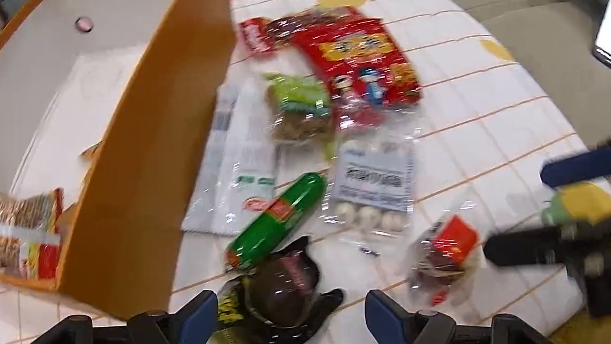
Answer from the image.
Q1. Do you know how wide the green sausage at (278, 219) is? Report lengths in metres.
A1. 0.022 metres

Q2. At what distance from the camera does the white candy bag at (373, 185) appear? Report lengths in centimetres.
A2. 23.4 centimetres

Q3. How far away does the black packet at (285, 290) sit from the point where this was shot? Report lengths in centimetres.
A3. 19.6 centimetres

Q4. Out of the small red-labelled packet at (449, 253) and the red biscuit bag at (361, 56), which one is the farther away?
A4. the red biscuit bag

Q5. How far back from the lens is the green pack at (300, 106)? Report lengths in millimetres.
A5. 240 millimetres

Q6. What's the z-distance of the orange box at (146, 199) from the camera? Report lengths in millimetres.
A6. 191 millimetres

